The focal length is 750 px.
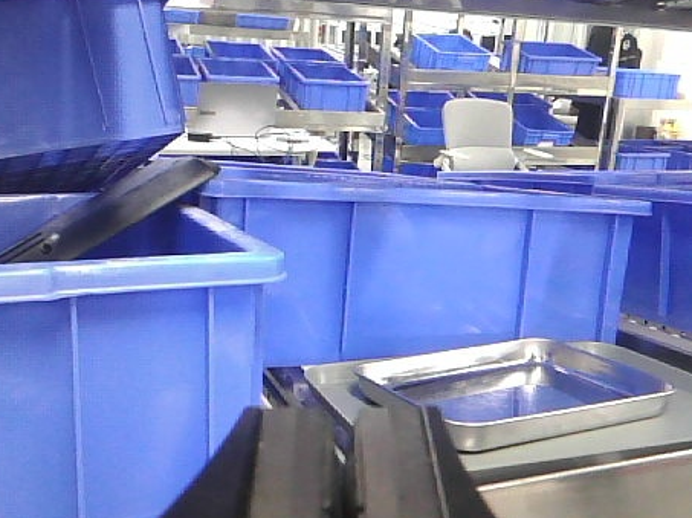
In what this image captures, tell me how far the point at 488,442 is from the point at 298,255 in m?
0.24

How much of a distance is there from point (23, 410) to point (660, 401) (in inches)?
19.62

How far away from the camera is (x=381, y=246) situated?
2.410ft

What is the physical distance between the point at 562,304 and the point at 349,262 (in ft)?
0.84

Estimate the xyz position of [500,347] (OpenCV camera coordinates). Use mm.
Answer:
(157, 90, 779)

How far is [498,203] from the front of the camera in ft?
2.49

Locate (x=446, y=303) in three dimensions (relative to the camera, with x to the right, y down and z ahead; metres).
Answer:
(0.103, 0.045, 0.775)

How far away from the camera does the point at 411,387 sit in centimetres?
70.7

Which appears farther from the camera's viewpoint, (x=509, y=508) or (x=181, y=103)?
(x=181, y=103)

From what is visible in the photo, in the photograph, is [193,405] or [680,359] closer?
[193,405]

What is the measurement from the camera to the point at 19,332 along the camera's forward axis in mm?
389

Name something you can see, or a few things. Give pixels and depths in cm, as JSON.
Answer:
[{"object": "smaller silver tray", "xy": [517, 390], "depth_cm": 71.6}]

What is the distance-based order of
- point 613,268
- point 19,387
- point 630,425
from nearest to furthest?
point 19,387 < point 630,425 < point 613,268

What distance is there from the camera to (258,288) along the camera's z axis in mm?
445

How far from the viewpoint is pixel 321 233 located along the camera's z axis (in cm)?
71.0

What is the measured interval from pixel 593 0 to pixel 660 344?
0.82 metres

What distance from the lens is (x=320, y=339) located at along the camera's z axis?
0.73 m

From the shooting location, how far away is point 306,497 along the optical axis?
92 millimetres
